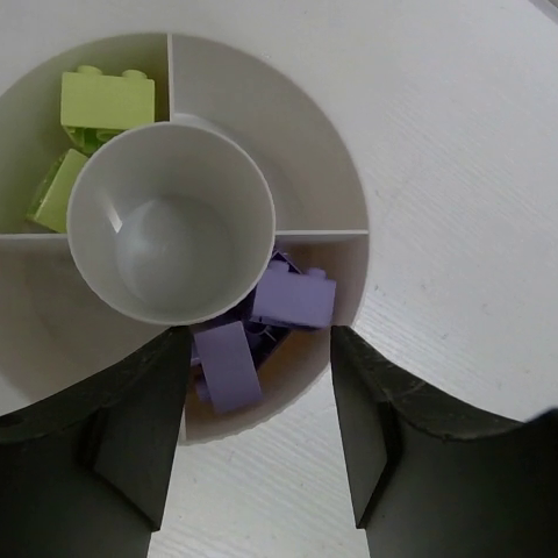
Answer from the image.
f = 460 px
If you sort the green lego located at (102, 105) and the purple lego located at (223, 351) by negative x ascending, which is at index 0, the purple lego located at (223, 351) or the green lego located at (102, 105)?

the purple lego

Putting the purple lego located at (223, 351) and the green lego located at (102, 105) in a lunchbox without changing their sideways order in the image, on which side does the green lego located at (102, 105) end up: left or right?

left

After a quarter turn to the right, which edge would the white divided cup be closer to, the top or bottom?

top

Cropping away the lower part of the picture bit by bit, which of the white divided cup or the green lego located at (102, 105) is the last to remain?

the green lego

